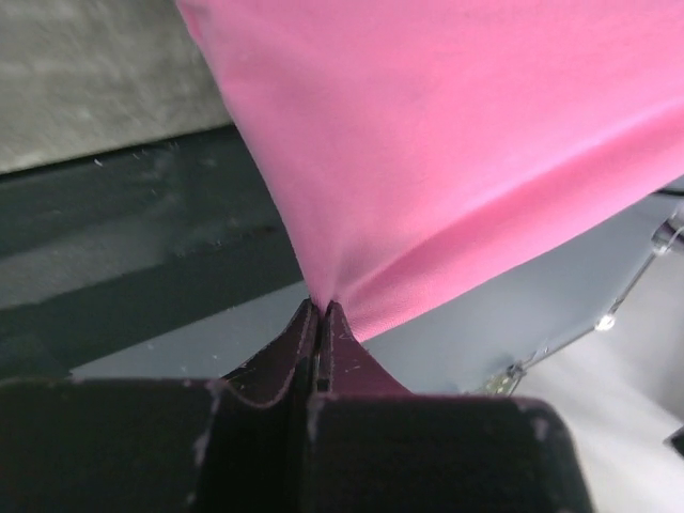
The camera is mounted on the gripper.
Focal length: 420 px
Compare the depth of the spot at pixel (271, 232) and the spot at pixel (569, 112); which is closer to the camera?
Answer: The spot at pixel (569, 112)
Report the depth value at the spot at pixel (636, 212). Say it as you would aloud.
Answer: Fifty-one centimetres
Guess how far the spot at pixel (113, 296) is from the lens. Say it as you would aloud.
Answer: Twenty-three centimetres
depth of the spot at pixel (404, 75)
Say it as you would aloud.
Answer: Sixteen centimetres
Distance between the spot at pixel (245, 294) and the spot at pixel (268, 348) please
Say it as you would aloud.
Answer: Eighteen centimetres
